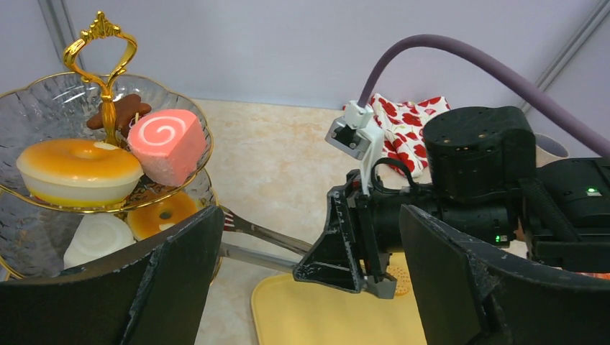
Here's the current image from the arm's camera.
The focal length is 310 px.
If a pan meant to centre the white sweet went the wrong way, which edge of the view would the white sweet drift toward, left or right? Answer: left
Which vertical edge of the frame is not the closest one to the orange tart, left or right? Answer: right
